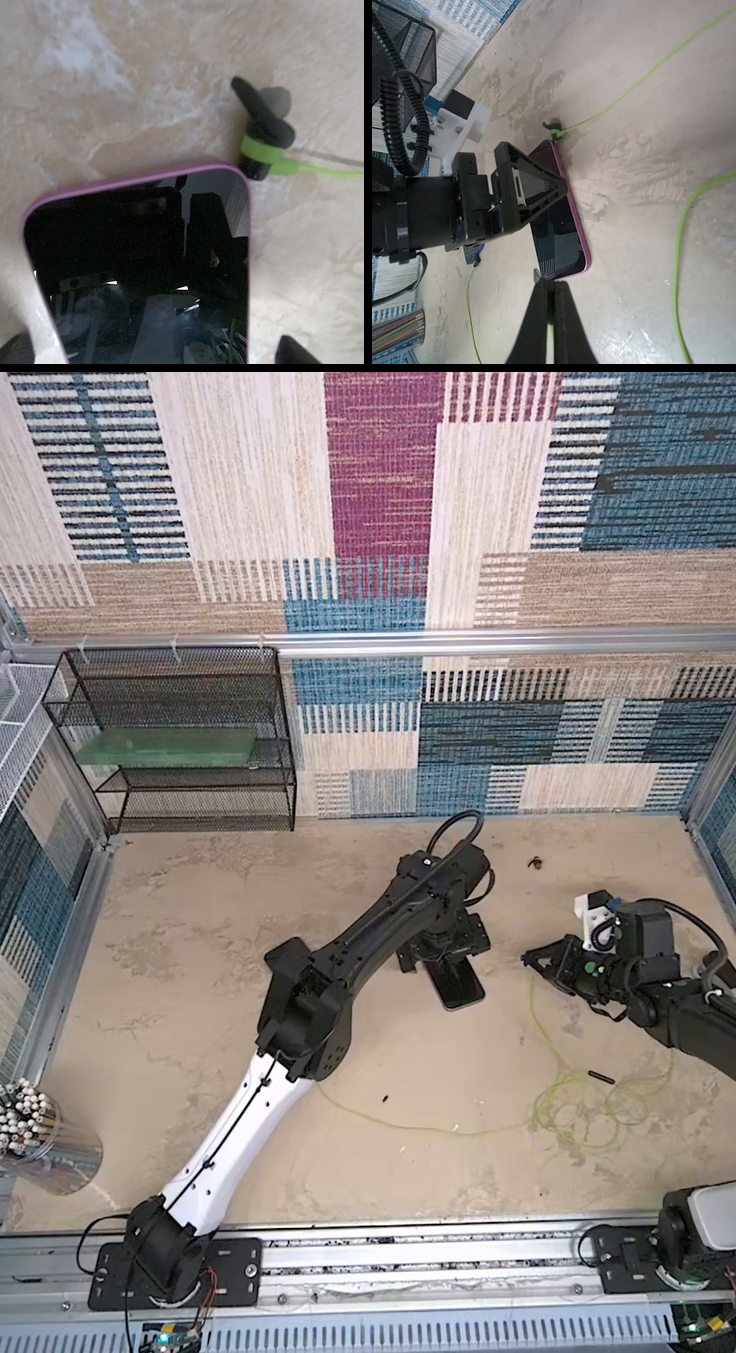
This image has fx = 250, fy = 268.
Vertical end effector aim correction toward the phone at (x=143, y=284) (wrist cam)	up
distance camera to the phone at (x=143, y=284) (centimetres)	8.1
hand lateral shift for the phone at (x=143, y=284) (centimetres)	left by 0.5
